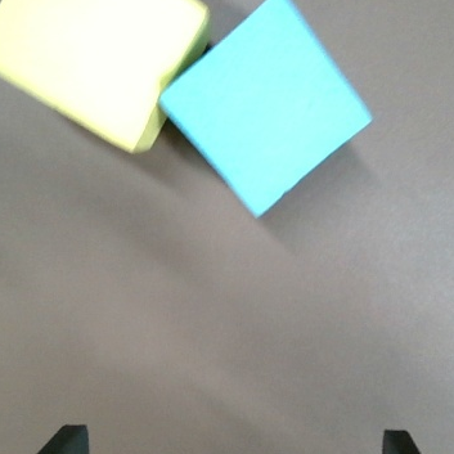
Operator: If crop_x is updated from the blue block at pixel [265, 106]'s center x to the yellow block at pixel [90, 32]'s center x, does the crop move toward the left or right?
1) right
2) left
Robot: 2) left
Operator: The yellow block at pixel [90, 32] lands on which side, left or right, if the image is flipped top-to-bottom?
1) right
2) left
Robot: 2) left
